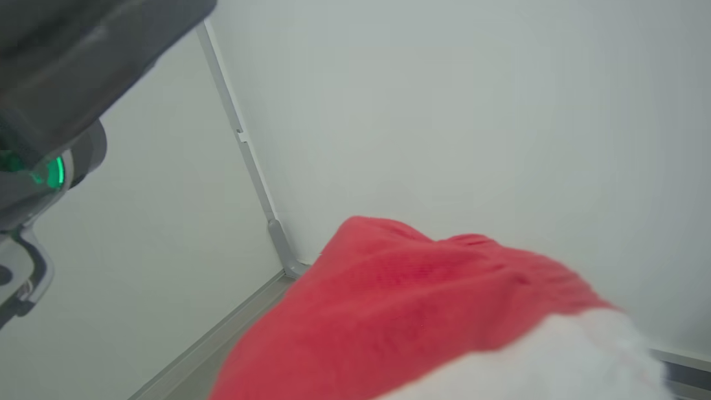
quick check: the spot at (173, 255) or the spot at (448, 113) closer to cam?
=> the spot at (448, 113)
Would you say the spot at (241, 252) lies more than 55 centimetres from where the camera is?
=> yes
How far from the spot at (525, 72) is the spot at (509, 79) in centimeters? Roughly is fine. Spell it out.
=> two centimetres
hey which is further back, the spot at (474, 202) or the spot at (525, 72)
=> the spot at (474, 202)
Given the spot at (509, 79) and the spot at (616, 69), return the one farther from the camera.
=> the spot at (509, 79)
